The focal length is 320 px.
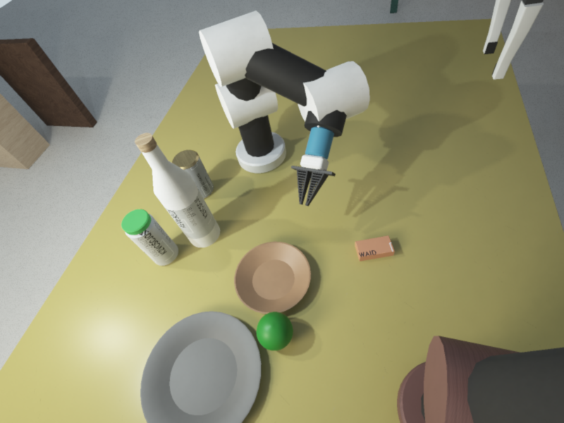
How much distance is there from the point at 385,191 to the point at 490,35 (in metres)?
0.368

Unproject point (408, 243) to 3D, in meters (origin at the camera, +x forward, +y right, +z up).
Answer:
(0.678, 0.269, -0.068)

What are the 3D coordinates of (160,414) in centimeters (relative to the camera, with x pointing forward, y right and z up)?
(54.6, -20.9, -34.8)

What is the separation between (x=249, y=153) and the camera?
84.8 centimetres

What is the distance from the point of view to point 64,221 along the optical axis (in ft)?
5.729

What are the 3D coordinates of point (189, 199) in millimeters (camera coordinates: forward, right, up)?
(622, -181, 23)

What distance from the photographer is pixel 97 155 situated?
6.708 feet

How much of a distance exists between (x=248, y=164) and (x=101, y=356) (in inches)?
21.05

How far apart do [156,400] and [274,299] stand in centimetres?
27.1

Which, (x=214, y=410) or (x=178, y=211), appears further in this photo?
(x=178, y=211)

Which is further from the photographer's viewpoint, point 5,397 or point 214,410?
point 5,397

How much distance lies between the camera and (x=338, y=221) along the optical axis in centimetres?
73.6

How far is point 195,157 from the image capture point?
75.2cm

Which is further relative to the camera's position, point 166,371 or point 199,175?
point 199,175

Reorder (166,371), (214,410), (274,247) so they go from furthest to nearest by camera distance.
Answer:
(274,247) → (166,371) → (214,410)

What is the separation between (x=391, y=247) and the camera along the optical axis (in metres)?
0.657

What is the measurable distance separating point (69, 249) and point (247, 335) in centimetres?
145.0

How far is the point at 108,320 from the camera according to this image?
675mm

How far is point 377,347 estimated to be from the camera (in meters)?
0.569

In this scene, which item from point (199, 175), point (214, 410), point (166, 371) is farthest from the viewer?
point (199, 175)

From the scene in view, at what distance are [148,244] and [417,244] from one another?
0.562m

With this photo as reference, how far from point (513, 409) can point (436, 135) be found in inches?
29.92

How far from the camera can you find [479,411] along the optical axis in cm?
27.8
